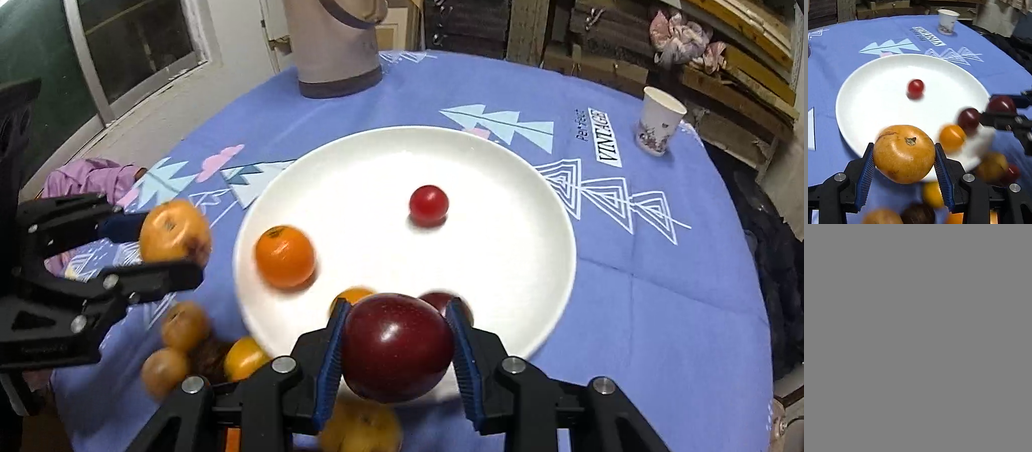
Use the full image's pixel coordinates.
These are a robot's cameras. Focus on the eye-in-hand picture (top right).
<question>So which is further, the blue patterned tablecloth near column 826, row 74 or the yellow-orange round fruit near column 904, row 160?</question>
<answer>The blue patterned tablecloth, I'd say.</answer>
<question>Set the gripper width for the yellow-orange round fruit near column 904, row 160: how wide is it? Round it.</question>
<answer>About 0.04 m, judging by the image.</answer>
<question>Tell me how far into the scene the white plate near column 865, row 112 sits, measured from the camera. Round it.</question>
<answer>The depth is 0.25 m.</answer>
